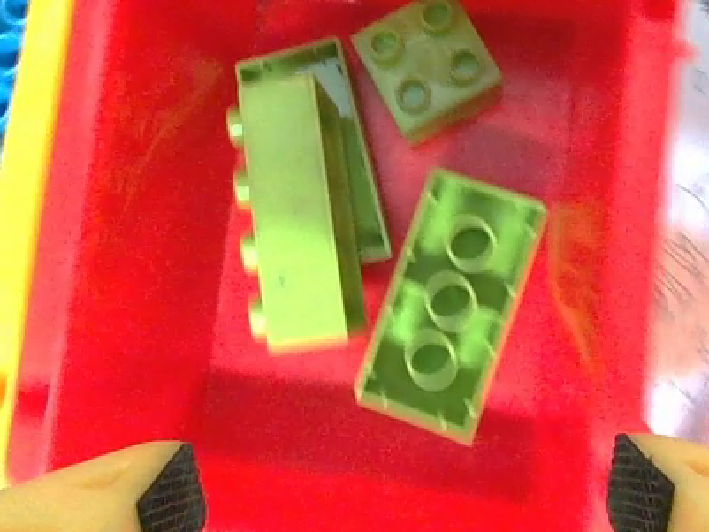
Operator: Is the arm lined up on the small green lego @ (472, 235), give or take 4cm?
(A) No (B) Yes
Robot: (B) Yes
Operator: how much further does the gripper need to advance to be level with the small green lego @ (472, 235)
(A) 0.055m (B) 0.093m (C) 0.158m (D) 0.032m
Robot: (B) 0.093m
